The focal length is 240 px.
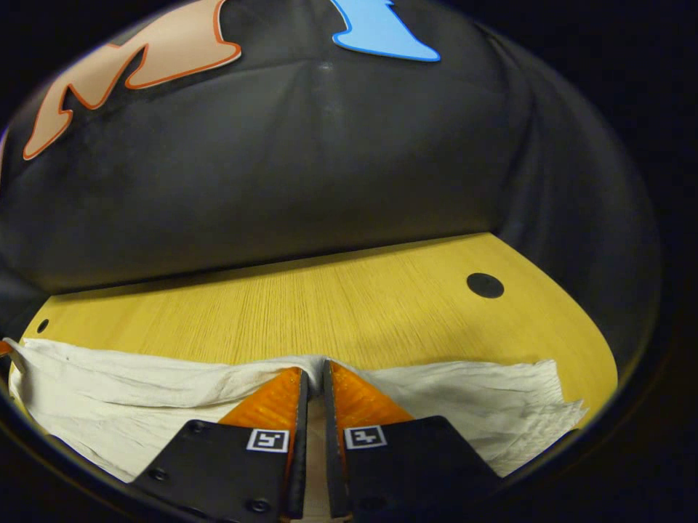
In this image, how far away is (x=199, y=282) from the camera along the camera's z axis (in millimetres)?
266

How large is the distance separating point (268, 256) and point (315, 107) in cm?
20.9

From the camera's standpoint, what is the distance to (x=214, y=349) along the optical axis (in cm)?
17.5

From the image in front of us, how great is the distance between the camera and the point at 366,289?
0.260m

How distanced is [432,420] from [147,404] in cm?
19.6

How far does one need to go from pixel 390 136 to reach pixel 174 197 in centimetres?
25.1

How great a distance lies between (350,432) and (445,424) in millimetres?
37

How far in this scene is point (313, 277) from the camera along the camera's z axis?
280 millimetres

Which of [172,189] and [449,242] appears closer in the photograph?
[172,189]

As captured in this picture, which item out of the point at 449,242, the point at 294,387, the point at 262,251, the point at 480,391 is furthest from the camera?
the point at 449,242

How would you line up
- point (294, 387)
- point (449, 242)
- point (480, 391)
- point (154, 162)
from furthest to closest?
point (449, 242), point (154, 162), point (480, 391), point (294, 387)

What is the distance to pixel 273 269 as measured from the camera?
11.64 inches

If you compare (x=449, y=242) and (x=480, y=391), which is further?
(x=449, y=242)

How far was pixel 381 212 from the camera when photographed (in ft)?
0.940

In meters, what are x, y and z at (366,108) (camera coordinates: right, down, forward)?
(0.028, -0.188, 0.203)

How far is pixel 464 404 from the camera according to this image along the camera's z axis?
0.401 ft

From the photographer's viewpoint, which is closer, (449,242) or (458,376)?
(458,376)

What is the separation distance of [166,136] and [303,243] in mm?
220

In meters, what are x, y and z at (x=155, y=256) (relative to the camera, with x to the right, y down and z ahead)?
(-0.242, -0.010, 0.221)

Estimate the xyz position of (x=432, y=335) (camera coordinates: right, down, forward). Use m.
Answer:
(0.080, 0.076, 0.196)

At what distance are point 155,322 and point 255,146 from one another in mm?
250

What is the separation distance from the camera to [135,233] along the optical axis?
7.57 inches

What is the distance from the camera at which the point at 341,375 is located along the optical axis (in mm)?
121
